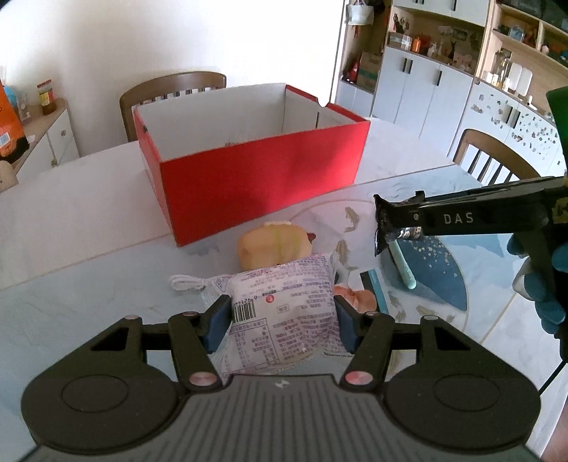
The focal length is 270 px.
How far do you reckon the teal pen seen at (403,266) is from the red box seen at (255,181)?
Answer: 192 mm
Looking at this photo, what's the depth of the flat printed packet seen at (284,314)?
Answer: 129 mm
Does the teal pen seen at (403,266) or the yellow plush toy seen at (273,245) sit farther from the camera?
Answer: the teal pen
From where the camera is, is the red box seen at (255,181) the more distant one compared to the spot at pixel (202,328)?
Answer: yes
